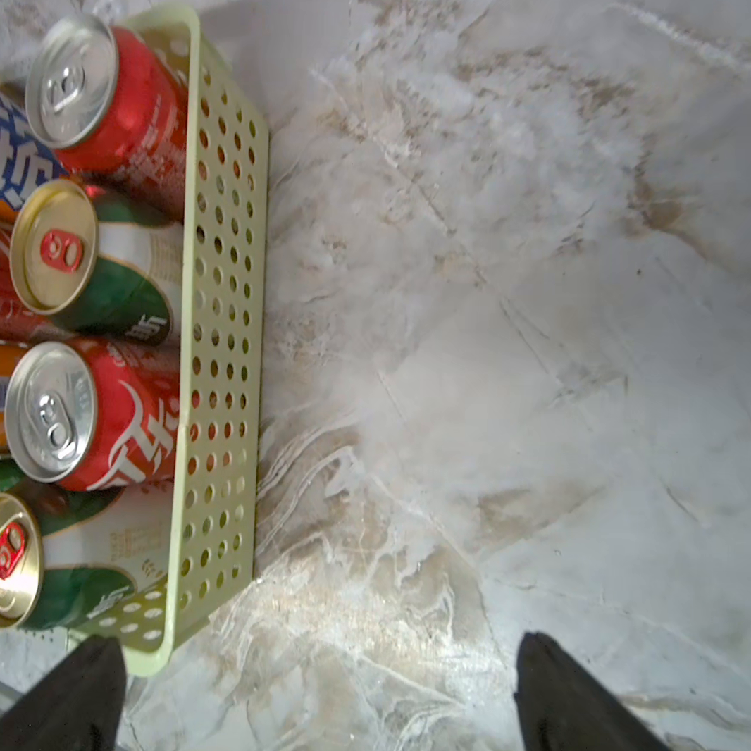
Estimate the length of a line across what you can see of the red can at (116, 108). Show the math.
Actual size ≈ 7.4 cm
Endpoints: (30, 69), (185, 140)
Size in the image = √((185 − 30)² + (140 − 69)²) = 170 px
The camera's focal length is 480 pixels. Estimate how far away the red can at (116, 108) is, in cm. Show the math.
Depth = focal length × actual size / size in the image = 480 × 7.4 / 170 = 20.9 cm
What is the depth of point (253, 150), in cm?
27.7
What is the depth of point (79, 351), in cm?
19.6
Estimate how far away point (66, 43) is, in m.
0.208
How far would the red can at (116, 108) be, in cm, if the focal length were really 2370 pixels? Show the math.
Depth = focal length × actual size / size in the image = 2370 × 7.4 / 170 = 103.2 cm
